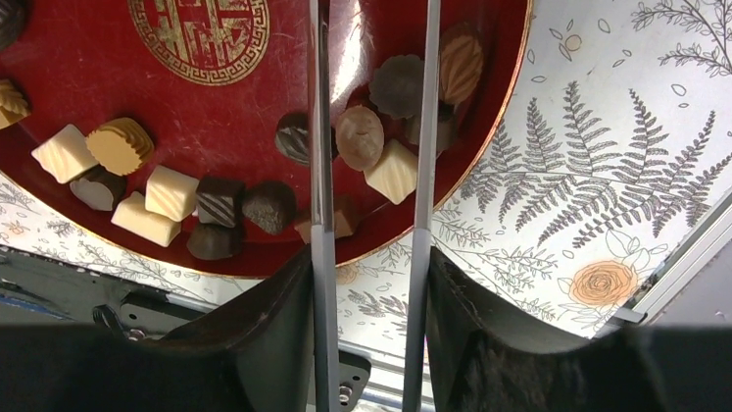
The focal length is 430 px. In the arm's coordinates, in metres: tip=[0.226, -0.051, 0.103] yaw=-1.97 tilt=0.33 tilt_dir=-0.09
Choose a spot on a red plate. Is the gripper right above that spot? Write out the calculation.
Red plate: pixel (114, 56)
Where the gripper would land: (388, 151)
Error right in the image ≈ -0.145 m
Error up in the image ≈ 0.042 m
Image right, in the arm's axes = (cos(yaw), sin(yaw)) = (cos(-1.97), sin(-1.97)) = (-0.389, -0.921)
Image up, in the arm's axes = (-sin(yaw), cos(yaw)) = (0.921, -0.389)
Move = error right · image right + error up · image up = -0.145 · (-0.389, -0.921) + 0.042 · (0.921, -0.389) = (0.095, 0.117) m
Goal = tip + move = (0.226, -0.051) + (0.095, 0.117) = (0.321, 0.066) m
Length of the move = √(0.095² + 0.117²) = 0.151 m
Lined up (within 0.02 m)? 0.151 ≥ 0.02, so no
